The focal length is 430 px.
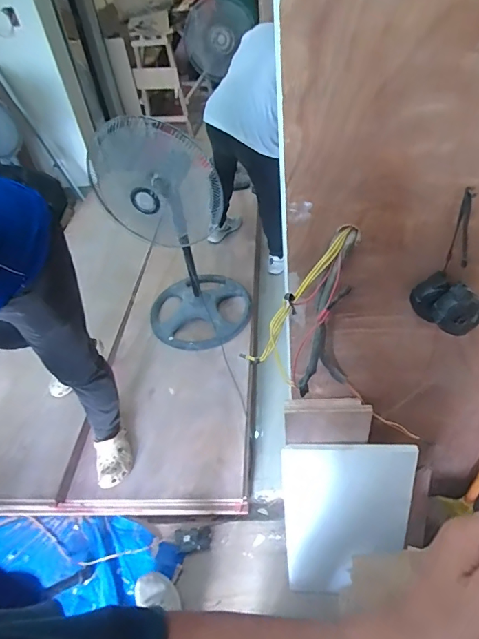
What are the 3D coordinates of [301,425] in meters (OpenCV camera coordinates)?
(0.153, 0.253, 1.043)

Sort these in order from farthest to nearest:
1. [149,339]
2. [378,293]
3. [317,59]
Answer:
[149,339]
[378,293]
[317,59]

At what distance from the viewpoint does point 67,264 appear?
1119mm

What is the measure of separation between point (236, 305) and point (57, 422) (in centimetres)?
89.6

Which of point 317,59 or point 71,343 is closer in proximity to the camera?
point 317,59

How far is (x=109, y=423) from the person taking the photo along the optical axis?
1.56 metres

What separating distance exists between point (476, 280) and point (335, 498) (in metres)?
0.67

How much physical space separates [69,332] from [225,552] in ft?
3.03

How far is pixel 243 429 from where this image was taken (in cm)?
165.1

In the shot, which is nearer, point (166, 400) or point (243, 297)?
point (166, 400)

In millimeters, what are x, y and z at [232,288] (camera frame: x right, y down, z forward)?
(-28, -154, 2079)

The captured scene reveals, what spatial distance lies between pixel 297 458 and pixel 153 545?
0.70m

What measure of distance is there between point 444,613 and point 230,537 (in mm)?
1361

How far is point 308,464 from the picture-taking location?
1095 millimetres

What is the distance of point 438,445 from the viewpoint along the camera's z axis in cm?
120.2

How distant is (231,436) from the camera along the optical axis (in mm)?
1636

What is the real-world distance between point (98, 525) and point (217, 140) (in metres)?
1.66

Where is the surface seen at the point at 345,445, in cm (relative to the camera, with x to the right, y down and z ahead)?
(25.9, 30.1, 104.1)

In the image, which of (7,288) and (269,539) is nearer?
(7,288)

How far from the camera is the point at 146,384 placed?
1.81 m

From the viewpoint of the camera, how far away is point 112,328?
6.699 feet

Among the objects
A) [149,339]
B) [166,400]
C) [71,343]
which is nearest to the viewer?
[71,343]

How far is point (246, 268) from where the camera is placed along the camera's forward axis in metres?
2.31
